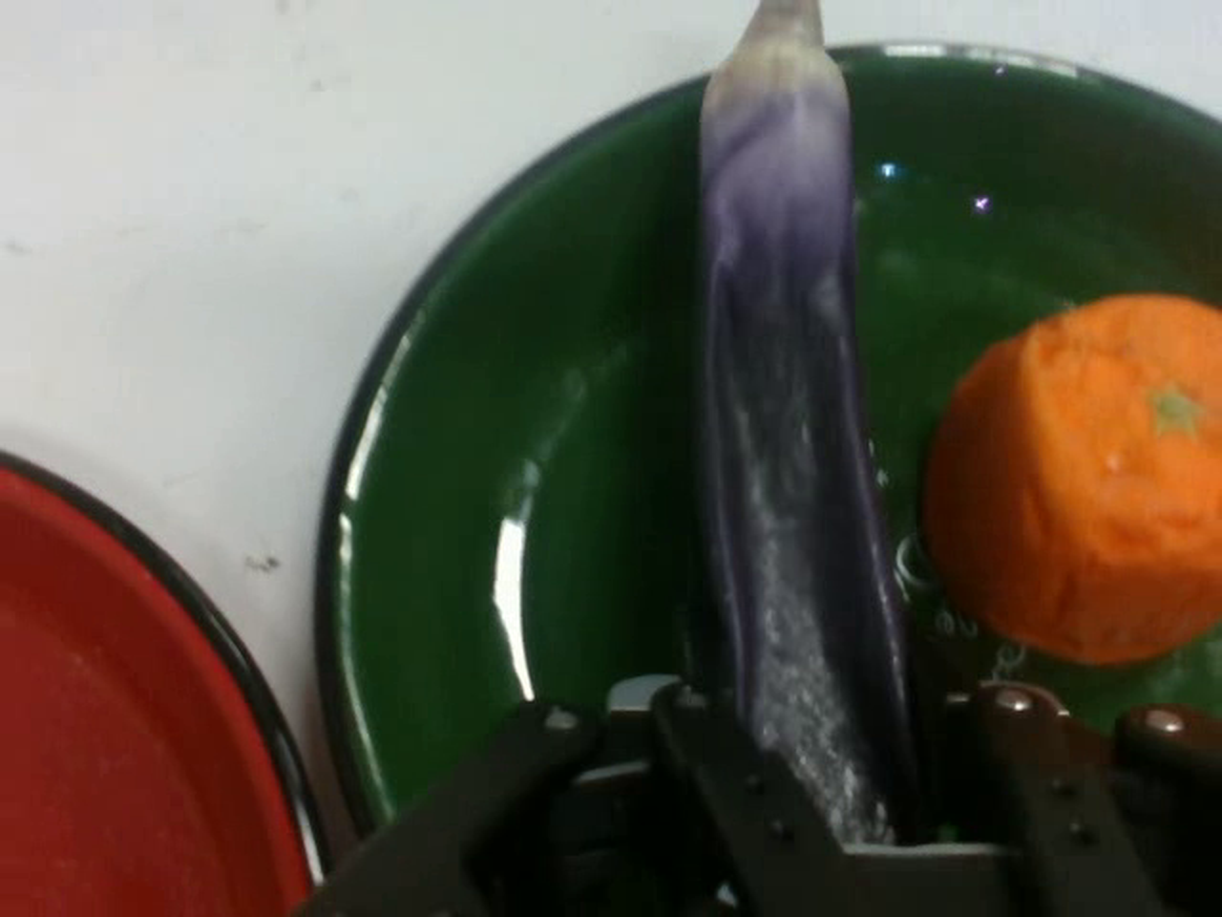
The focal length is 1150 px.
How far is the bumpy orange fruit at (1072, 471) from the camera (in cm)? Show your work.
Real size ≈ 6.1 cm
Edges: (1072, 310), (1072, 660)
Apparent size = 660 − 310 = 350 px
Distance = focal length × real size ÷ apparent size = 1150 × 6.1 ÷ 350 = 20.0 cm
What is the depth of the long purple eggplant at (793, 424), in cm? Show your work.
Real size ≈ 2.4 cm
Edges: (701, 434), (861, 417)
Apparent size = √((861 − 701)² + (434 − 417)²) = 161 px
Distance = focal length × real size ÷ apparent size = 1150 × 2.4 ÷ 161 = 17.1 cm
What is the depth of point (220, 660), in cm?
20.7
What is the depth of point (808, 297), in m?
0.183
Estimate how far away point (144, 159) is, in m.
0.285
